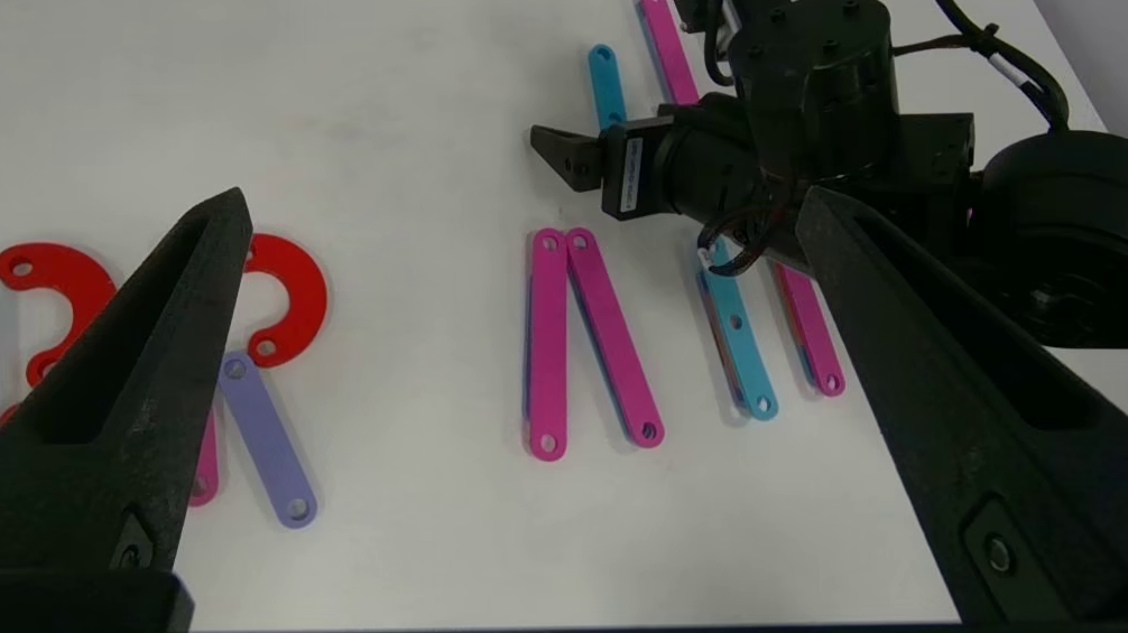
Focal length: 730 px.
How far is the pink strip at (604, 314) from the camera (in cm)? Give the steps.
Real size ~ 13.0 cm
Endpoints: (575, 228), (650, 446)
Apparent size = sqrt((650 - 575)**2 + (446 - 228)**2) = 231 px
Distance = focal length * real size / apparent size = 730 * 13.0 / 231 = 41.1 cm
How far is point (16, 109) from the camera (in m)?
0.36
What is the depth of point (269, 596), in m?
0.32
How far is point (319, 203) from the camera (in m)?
0.39
